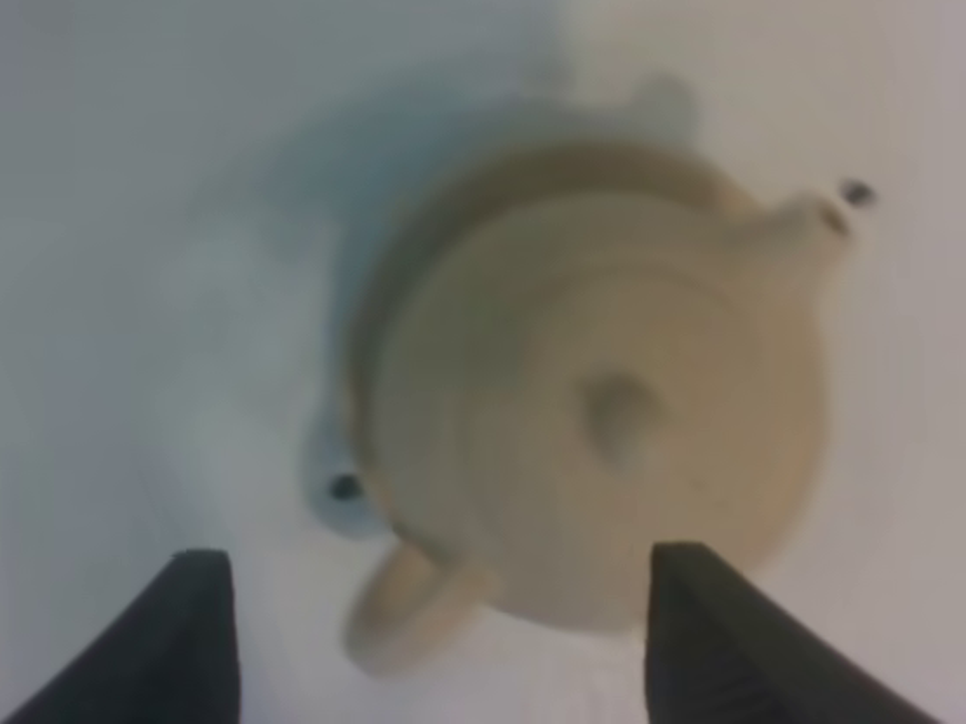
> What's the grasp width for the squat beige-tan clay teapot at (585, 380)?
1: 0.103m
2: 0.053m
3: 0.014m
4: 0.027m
1
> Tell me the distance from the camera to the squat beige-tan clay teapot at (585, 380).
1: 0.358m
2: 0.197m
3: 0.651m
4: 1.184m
2
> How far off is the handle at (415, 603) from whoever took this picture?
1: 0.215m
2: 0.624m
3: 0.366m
1
